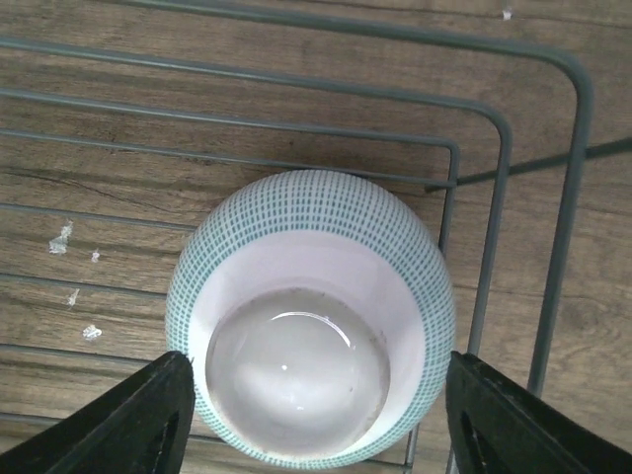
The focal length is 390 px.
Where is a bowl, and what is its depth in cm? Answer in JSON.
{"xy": [310, 301], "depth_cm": 9.3}
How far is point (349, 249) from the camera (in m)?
0.101
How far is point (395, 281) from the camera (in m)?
0.103
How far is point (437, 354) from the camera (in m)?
0.111
